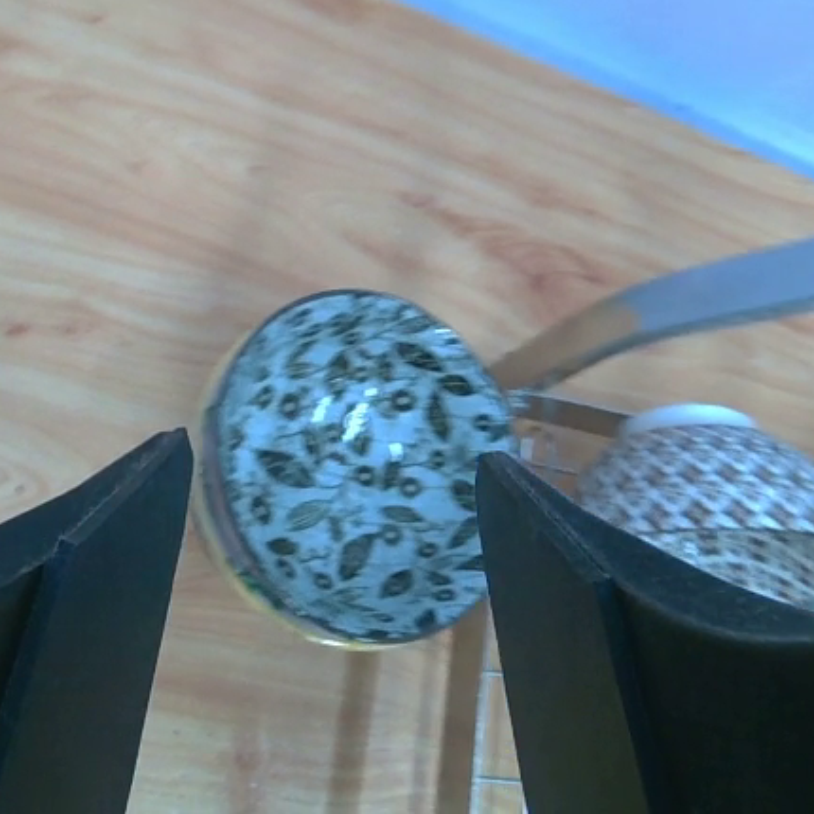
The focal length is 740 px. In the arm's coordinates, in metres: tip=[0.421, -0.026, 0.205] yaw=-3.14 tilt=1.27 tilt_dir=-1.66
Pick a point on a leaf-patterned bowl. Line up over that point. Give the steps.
Leaf-patterned bowl: at (351, 417)
Going straight down, the gripper lands at: (248, 530)
Gap right in the image ≈ 0.044 m
Gap up in the image ≈ 0.053 m
Image right, in the arm's axes = (cos(yaw), sin(yaw)) = (cos(-3.14), sin(-3.14)) = (-1.000, -0.002)
Image up, in the arm's axes = (-sin(yaw), cos(yaw)) = (0.002, -1.000)
Move = gap right * image right + gap up * image up = 0.044 * (-1.000, -0.002) + 0.053 * (0.002, -1.000) = (-0.044, -0.053) m
Target = tip + move = (0.421, -0.026) + (-0.044, -0.053) = (0.377, -0.079) m
Distance to move = sqrt((-0.044)^2 + (-0.053)^2) = 0.069 m
Lined up before the move (within 0.02 m)? 0.069 >= 0.02, so no
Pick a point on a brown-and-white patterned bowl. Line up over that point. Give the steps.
Brown-and-white patterned bowl: at (691, 477)
Going straight down, the gripper lands at: (248, 530)
Gap right in the image ≈ 0.146 m
Gap up in the image ≈ 0.023 m
Image right, in the arm's axes = (cos(yaw), sin(yaw)) = (cos(-3.14), sin(-3.14)) = (-1.000, -0.002)
Image up, in the arm's axes = (-sin(yaw), cos(yaw)) = (0.002, -1.000)
Move = gap right * image right + gap up * image up = 0.146 * (-1.000, -0.002) + 0.023 * (0.002, -1.000) = (-0.146, -0.023) m
Target = tip + move = (0.421, -0.026) + (-0.146, -0.023) = (0.275, -0.049) m
Distance to move = sqrt((-0.146)^2 + (-0.023)^2) = 0.148 m
Lined up before the move (within 0.02 m)? 0.148 >= 0.02, so no
